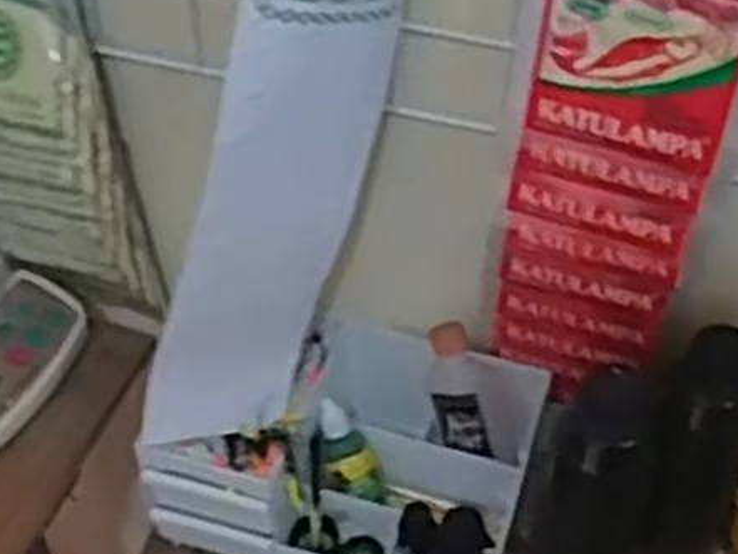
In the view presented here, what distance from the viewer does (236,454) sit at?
2.668ft

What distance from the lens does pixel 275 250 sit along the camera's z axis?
2.341 feet

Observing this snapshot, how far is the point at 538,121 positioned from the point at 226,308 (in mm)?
201

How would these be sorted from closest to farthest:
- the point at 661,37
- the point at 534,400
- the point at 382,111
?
the point at 661,37, the point at 382,111, the point at 534,400

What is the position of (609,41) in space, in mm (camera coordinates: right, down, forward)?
(117, -114, 625)

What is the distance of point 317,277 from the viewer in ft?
2.433

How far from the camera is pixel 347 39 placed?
0.641 metres

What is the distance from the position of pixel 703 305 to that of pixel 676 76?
21.9 centimetres

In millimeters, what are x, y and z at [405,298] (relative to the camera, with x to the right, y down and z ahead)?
(24, 15, 846)

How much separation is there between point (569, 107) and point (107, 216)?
302 millimetres

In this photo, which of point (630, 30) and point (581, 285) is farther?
point (581, 285)

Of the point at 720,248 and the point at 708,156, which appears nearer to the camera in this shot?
the point at 708,156

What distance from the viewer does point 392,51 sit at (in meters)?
0.672

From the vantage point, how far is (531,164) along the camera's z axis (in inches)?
27.17

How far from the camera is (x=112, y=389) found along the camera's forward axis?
33.79 inches

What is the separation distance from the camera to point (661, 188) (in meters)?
0.665

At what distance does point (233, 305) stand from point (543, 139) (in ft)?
0.638

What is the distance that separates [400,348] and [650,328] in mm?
200

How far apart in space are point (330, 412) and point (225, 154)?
0.805ft

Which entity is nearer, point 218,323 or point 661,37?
point 661,37

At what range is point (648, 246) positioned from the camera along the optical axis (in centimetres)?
70.2

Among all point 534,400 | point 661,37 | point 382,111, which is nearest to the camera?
point 661,37

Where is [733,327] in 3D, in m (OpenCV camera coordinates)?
(0.226, 0.031, 0.787)
